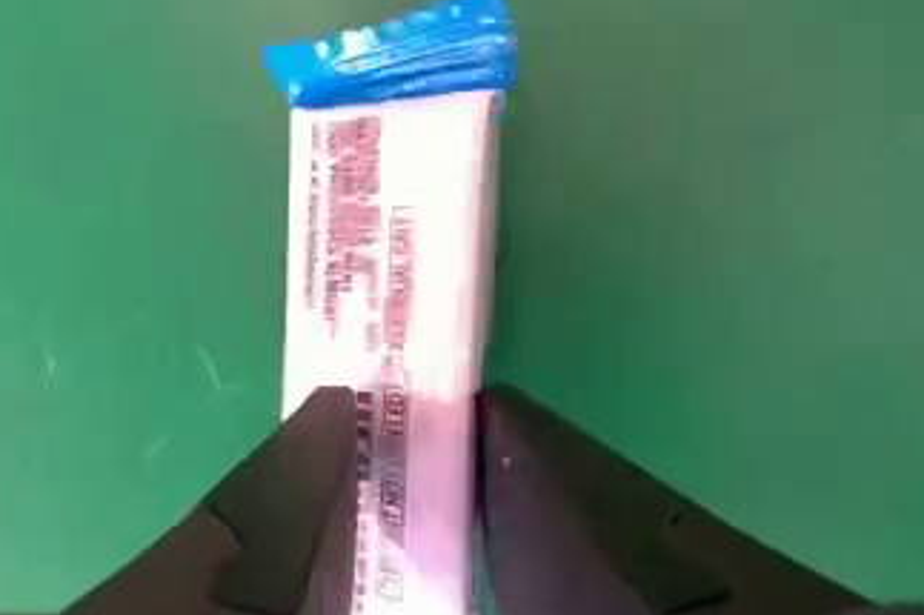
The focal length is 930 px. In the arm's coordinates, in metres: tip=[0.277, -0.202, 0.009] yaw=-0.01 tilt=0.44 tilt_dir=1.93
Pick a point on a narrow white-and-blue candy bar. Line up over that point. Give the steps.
Narrow white-and-blue candy bar: pixel (393, 293)
Where the gripper would land: (426, 432)
Gap right in the picture ≈ -0.003 m
Gap up in the picture ≈ 0.016 m
Picture right, in the arm's axes = (cos(yaw), sin(yaw)) = (cos(-0.01), sin(-0.01)) = (1.000, -0.010)
Picture up, in the arm's axes = (-sin(yaw), cos(yaw)) = (0.010, 1.000)
Move = gap right * picture right + gap up * picture up = -0.003 * (1.000, -0.010) + 0.016 * (0.010, 1.000) = (-0.003, 0.016) m
Goal = tip + move = (0.277, -0.202) + (-0.003, 0.016) = (0.274, -0.186) m
Distance to move = sqrt((-0.003)^2 + 0.016^2) = 0.016 m
Already lined up (within 0.02 m)? 0.016 < 0.02, so yes
